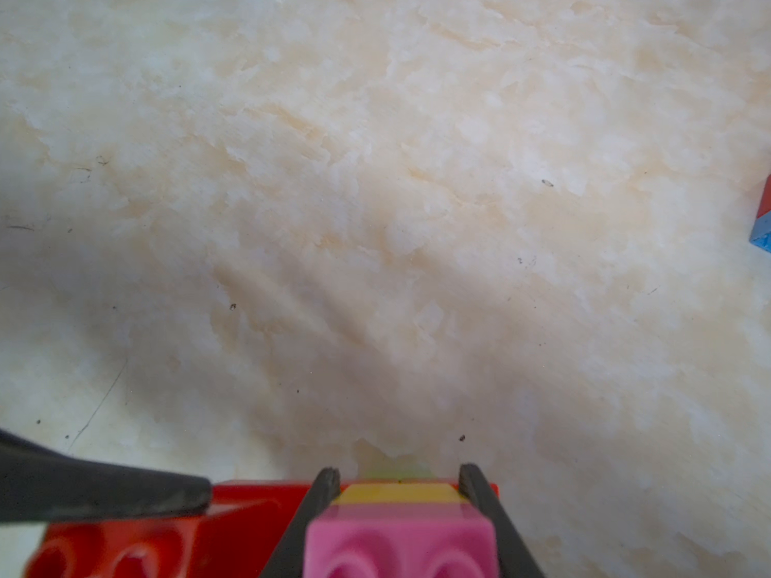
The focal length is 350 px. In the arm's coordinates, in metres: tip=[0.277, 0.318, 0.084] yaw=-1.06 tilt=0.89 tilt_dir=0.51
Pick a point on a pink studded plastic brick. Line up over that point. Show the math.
Pink studded plastic brick: at (387, 556)
Going straight down, the gripper lands at: (402, 488)
Offset right in the image ~ -0.003 m
Offset up in the image ~ -0.007 m
Image right, in the arm's axes = (cos(yaw), sin(yaw)) = (cos(-1.06), sin(-1.06)) = (0.489, -0.872)
Image up, in the arm's axes = (-sin(yaw), cos(yaw)) = (0.872, 0.489)
Move = offset right * image right + offset up * image up = -0.003 * (0.489, -0.872) + (-0.007) * (0.872, 0.489) = (-0.008, -0.001) m
Target = tip + move = (0.277, 0.318) + (-0.008, -0.001) = (0.269, 0.317) m
Distance to move = sqrt((-0.008)**2 + (-0.001)**2) = 0.008 m
Lined up before moving (within 0.02 m)? 0.008 < 0.02, so yes
